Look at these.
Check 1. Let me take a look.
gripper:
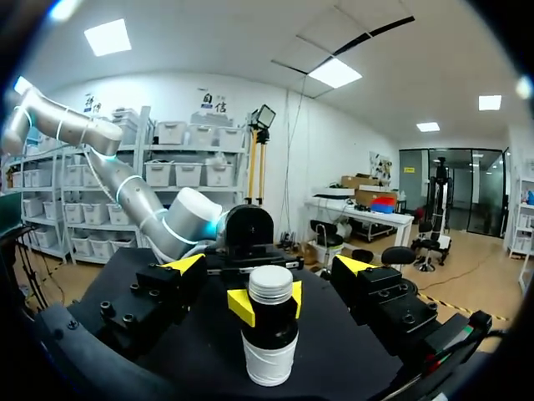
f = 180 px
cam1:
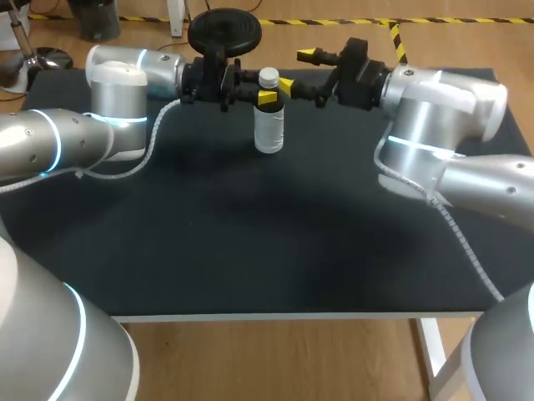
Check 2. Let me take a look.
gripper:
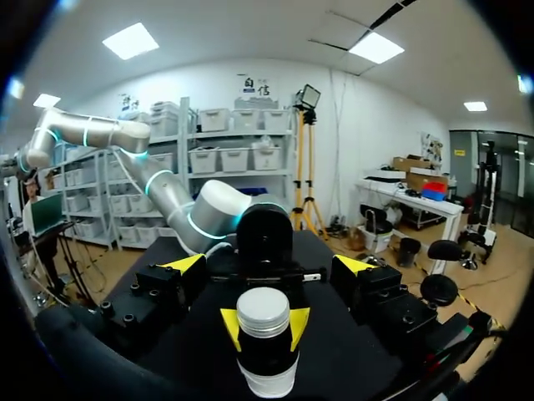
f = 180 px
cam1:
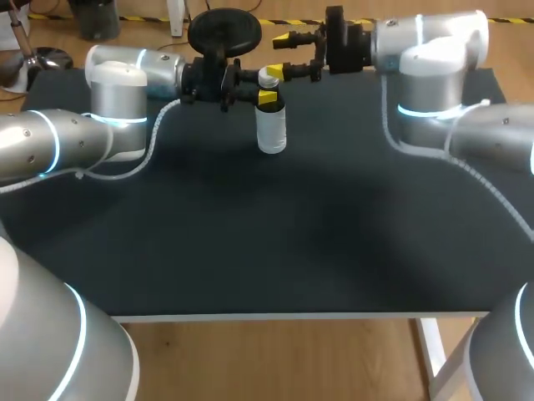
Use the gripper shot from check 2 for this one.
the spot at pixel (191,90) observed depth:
1.9 m
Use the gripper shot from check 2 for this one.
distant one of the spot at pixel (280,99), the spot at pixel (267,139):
The spot at pixel (280,99)
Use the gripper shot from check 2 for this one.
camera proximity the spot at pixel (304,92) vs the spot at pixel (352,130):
The spot at pixel (304,92)
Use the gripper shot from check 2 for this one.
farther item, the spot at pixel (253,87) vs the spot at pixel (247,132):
The spot at pixel (253,87)
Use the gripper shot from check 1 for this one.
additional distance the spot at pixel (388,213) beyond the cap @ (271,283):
1.5 m
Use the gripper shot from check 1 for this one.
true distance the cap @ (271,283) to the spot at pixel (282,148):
2.6 m
